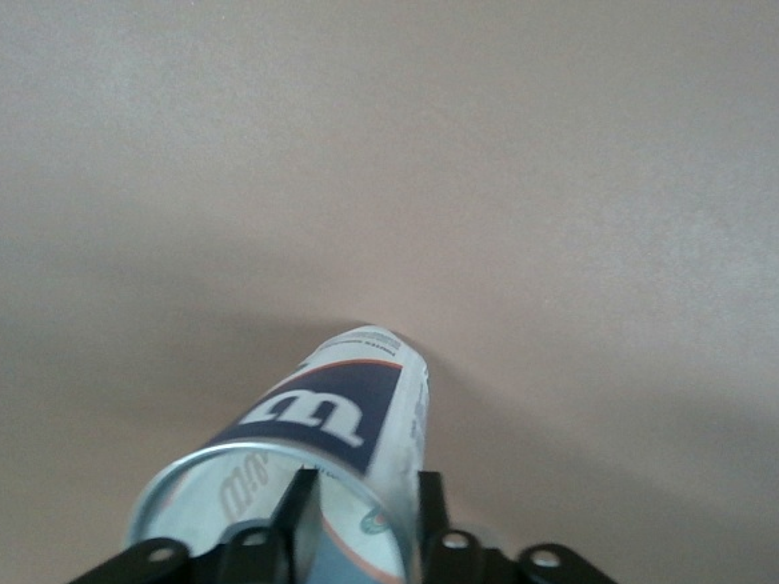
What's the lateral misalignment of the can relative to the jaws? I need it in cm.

left: 0.7 cm

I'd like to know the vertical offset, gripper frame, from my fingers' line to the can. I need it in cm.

up: 3.4 cm

